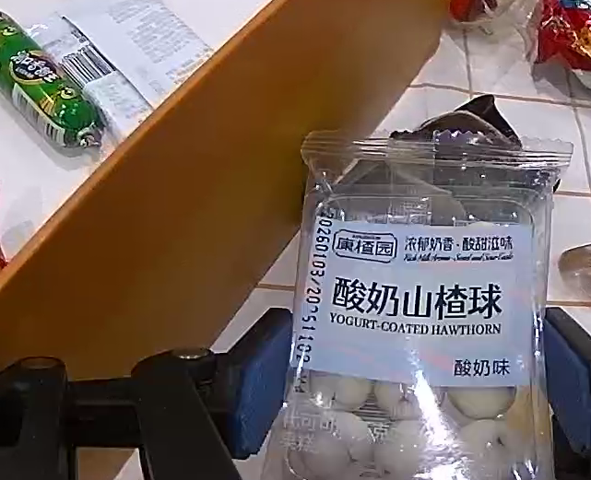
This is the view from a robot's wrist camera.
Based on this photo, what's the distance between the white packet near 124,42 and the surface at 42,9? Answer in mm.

54 mm

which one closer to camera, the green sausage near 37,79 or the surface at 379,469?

the surface at 379,469

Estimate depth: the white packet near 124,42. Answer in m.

0.276 m

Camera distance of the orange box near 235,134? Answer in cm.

15.1 cm

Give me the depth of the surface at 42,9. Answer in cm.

29.2 cm

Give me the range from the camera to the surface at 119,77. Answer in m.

0.262 m

